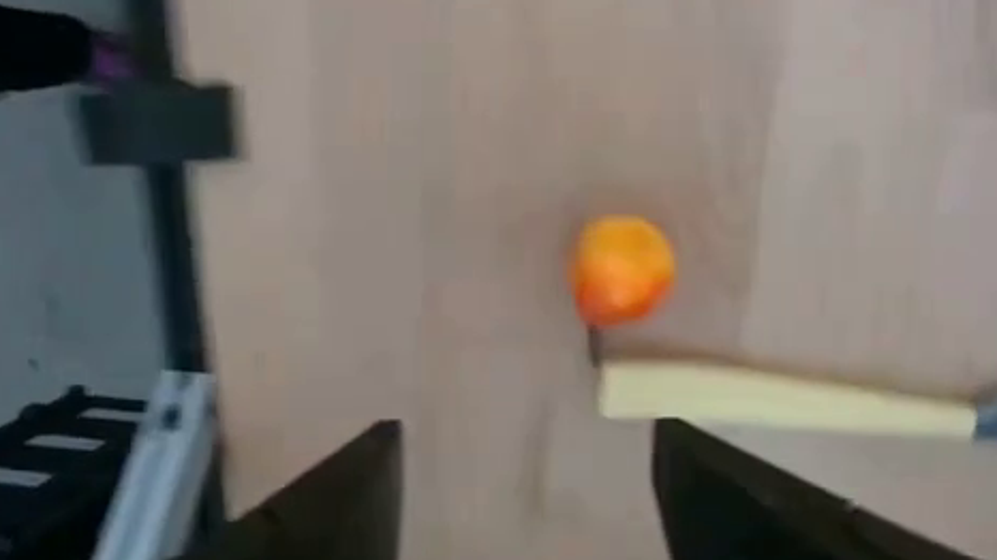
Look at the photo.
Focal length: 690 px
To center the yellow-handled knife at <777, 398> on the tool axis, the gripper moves 8.8 cm to the right and 3.9 cm down.
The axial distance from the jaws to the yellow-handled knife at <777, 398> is 9.7 cm.
